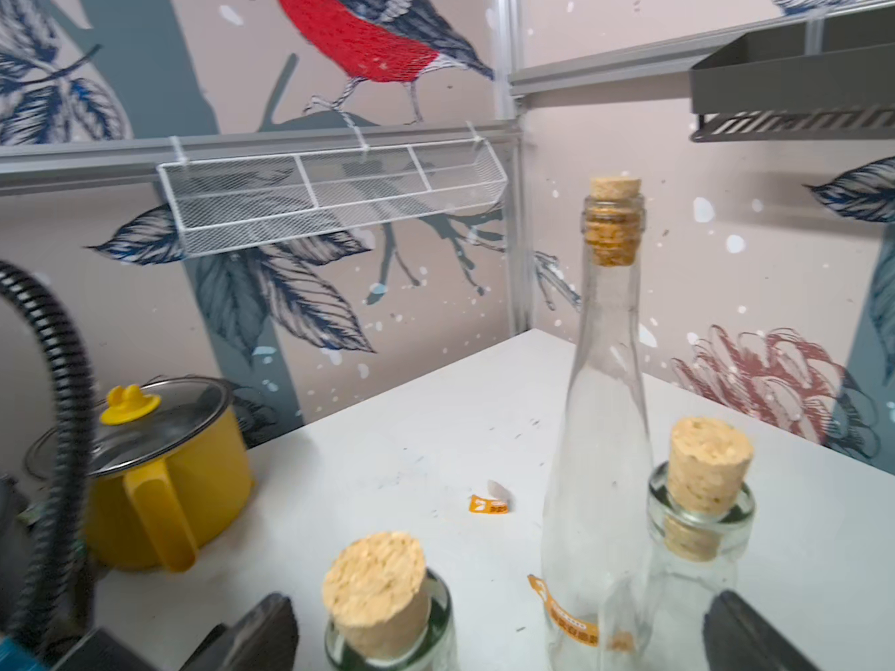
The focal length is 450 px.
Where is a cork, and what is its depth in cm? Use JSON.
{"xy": [373, 594], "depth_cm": 9.5}
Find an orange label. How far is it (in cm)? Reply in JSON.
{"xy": [581, 631], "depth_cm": 27.8}
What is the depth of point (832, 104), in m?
0.347
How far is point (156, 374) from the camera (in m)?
0.584
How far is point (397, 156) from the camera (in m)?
0.664
